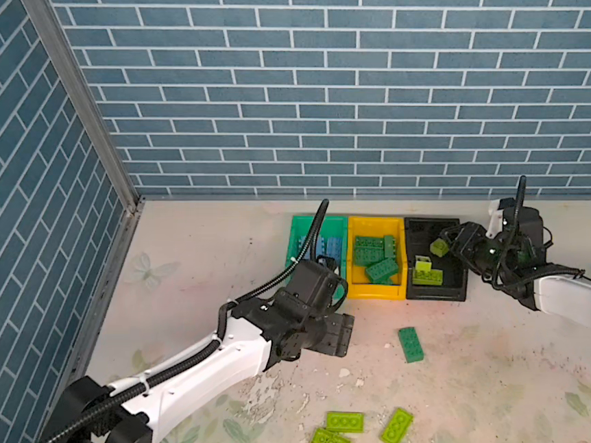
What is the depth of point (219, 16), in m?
0.921
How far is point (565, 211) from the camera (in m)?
1.238
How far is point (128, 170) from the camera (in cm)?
120.9
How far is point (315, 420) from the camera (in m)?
0.885
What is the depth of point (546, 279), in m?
0.719
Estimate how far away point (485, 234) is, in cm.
91.1
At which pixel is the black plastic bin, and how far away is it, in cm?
(424, 233), 115.6 cm
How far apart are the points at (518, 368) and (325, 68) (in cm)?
69.4
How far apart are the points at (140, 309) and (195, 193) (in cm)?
34.3
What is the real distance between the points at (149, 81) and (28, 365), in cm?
58.1
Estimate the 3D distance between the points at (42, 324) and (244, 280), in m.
0.377
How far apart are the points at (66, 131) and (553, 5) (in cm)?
96.1
